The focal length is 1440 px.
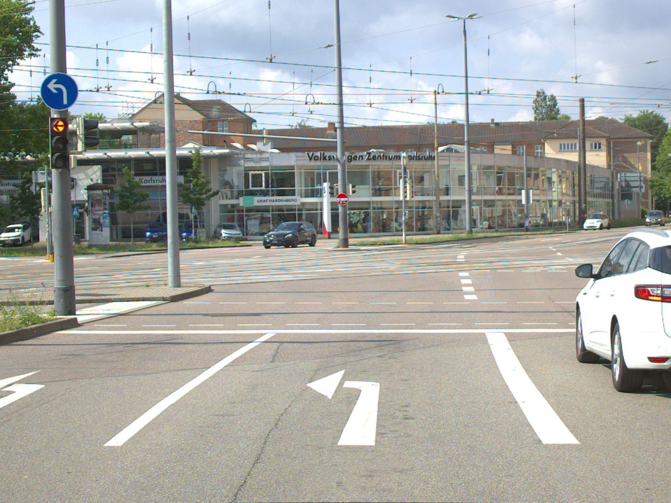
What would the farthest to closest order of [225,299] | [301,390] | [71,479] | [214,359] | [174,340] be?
[225,299]
[174,340]
[214,359]
[301,390]
[71,479]

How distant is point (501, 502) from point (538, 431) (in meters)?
2.67

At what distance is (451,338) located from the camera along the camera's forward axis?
18.7m

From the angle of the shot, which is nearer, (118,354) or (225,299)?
(118,354)

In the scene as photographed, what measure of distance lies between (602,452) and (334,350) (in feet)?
24.7

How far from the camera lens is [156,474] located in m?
8.54

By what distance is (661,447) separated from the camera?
964cm

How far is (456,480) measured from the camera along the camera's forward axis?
8.32m

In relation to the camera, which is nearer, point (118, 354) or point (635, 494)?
point (635, 494)

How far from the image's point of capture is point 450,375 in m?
14.2

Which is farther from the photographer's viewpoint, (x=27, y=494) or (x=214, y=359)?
(x=214, y=359)

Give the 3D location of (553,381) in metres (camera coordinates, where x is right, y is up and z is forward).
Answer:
(2.07, -1.23, 13.60)

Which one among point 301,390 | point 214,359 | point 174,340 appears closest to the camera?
point 301,390

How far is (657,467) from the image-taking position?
348 inches

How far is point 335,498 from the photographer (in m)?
7.88

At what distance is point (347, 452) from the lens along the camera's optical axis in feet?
30.8

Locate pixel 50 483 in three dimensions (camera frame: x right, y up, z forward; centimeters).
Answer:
(-165, -133, 833)

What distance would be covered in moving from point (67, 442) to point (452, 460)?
2.62 metres

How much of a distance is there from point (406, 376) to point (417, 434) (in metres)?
3.91

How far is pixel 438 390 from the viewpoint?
12.9m

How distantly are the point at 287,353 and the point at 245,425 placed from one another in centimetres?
583

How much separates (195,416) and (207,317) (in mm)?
11583

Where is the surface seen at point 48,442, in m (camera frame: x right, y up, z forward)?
(-1.96, -1.29, 9.81)
